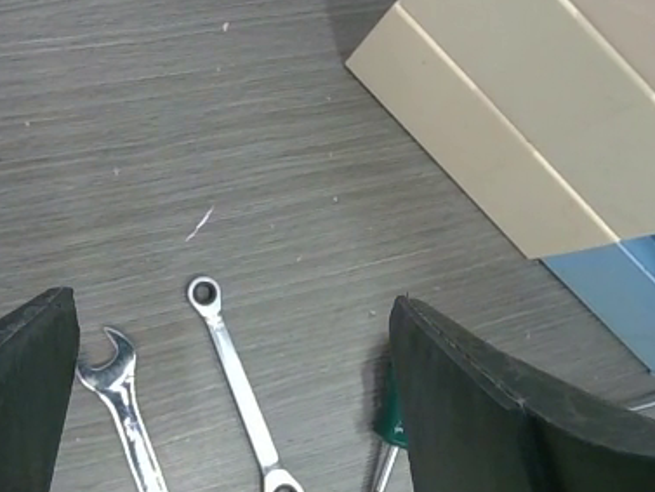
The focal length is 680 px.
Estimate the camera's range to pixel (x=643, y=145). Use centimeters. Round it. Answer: 31
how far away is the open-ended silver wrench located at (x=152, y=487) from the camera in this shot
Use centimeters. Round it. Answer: 35
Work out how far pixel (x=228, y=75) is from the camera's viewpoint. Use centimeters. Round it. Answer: 40
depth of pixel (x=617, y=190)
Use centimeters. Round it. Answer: 34
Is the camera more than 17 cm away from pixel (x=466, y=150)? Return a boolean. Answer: True
